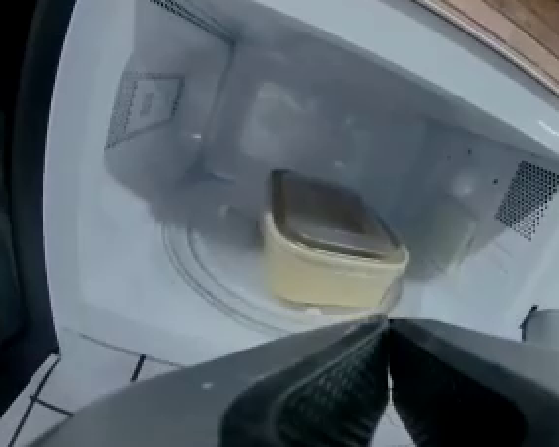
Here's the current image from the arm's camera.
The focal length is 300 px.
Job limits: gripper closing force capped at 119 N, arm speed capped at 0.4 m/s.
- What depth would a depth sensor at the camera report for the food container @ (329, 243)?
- 21 cm
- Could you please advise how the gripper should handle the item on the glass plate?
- Grip it gently by its opposite sides and keep it level so the lid stays on and nothing spills.
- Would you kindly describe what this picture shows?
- A pale yellow container with a darker, shiny lid sits on a round glass plate inside an open white microwave, with dark gripper fingers in the foreground.
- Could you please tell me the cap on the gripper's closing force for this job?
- The gripper's closing force is capped at 119 N.
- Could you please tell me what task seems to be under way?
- The gripper seems to be putting a lidded container into a microwave or taking it out.
